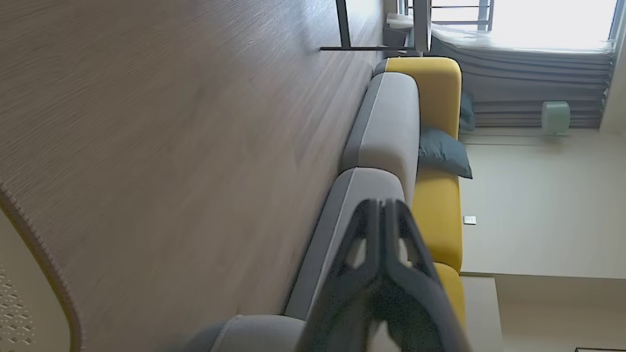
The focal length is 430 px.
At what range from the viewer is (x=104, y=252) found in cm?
71.6

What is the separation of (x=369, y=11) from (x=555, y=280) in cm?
203.1

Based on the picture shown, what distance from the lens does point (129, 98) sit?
29.60 inches

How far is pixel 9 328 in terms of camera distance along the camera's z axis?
46.4 cm

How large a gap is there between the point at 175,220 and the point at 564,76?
3.538 meters

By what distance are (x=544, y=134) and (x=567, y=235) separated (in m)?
1.347

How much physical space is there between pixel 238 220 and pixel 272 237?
238 millimetres

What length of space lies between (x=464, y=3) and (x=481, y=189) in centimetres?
170.3

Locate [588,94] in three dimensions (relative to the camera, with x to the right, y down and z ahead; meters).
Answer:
(2.364, -0.707, 3.316)

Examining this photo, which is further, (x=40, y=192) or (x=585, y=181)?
(x=585, y=181)

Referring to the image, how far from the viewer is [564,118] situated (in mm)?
3291

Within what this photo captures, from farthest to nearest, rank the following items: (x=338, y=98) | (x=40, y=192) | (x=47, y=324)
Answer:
(x=338, y=98) > (x=40, y=192) > (x=47, y=324)

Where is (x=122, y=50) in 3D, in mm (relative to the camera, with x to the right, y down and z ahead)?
(-298, -201, 733)

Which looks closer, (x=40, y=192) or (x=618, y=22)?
(x=40, y=192)

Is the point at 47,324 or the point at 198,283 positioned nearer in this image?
the point at 47,324

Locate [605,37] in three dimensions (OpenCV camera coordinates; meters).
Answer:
(2.543, -1.223, 3.306)

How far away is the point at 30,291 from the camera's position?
454 millimetres

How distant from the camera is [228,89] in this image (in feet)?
3.500

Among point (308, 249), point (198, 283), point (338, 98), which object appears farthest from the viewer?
point (338, 98)

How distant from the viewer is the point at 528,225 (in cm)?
264.6

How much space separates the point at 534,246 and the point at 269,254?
189.0 centimetres

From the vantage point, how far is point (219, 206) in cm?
103.8

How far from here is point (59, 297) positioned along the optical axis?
1.489 feet
